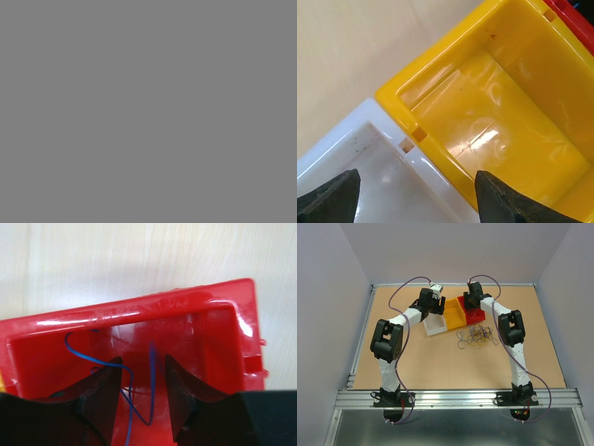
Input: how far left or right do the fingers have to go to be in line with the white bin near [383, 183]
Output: 30 mm to the left.
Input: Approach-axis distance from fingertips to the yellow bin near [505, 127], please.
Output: 81 mm.
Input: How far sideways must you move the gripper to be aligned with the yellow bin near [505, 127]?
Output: 73 mm to the right.
